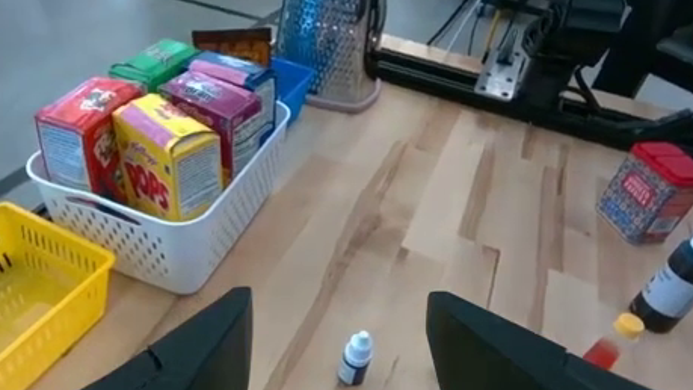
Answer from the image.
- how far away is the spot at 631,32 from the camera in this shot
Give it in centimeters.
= 89.9
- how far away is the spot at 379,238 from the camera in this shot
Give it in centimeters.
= 46.3
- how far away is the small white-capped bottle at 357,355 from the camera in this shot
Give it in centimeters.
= 31.9
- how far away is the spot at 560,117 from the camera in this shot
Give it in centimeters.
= 68.1
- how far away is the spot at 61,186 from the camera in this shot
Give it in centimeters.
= 32.2
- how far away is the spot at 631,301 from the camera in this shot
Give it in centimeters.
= 44.5
